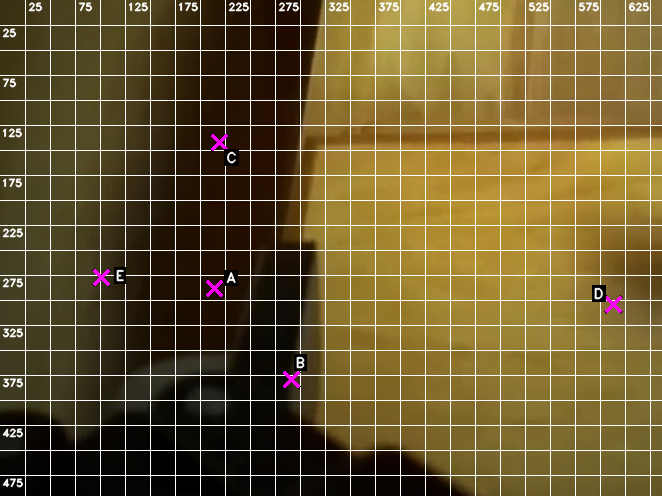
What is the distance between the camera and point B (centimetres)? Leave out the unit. 12.9
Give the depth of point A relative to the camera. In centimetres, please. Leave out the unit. 41.8
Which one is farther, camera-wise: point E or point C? point C
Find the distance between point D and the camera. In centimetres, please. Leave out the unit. 23.5
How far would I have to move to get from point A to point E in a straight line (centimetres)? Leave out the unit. 6.0
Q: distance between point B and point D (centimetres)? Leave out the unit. 12.3
